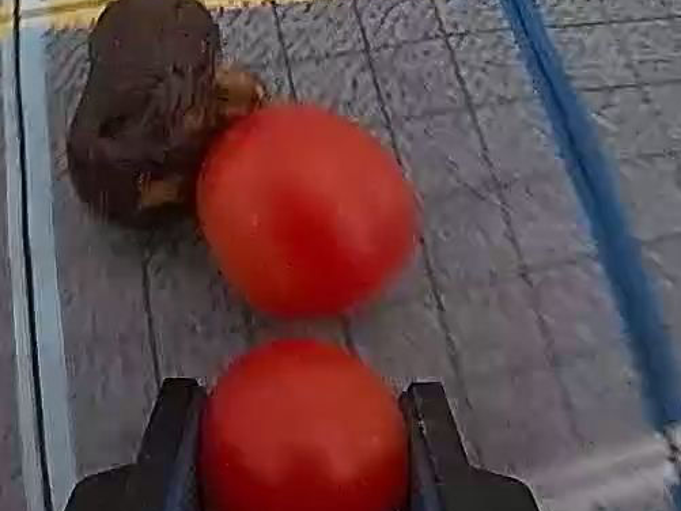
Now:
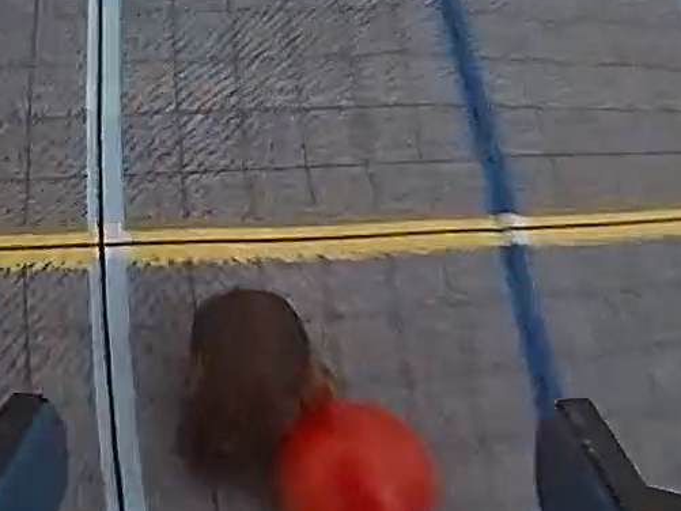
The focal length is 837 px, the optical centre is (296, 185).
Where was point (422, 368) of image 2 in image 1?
[405, 111]
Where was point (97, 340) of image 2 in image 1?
[9, 113]
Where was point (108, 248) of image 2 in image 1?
[23, 18]
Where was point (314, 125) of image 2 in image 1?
out of view
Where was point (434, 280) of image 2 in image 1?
[412, 16]
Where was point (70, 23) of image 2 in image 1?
out of view
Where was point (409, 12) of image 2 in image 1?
out of view
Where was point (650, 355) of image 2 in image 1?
out of view
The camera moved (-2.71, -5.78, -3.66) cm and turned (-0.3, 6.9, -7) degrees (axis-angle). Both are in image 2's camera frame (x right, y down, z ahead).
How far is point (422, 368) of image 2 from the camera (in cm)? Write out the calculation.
Same point in image 1: (405, 111)
Lens distortion: small
Corrected for the turn = (405, 111) rotated by (0.3, -6.9, 7) degrees = (312, 115)
Shift in y = 115 - 368 = -253 px
Pixels from centre = 115 - 185 = -70 px
Depth = (focal length * move down - pixels from centre * move ahead) / shift = (837 * (-5.78) - (-70) * (-3.66)) / (-253) = (-4837.86 - 256.2) / (-253) = -5094.06 / (-253) = 20.1 cm
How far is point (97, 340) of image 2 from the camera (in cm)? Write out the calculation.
Same point in image 1: (9, 113)
Lens distortion: too large to triangulate
Depth by eye ≈ 18.7 cm
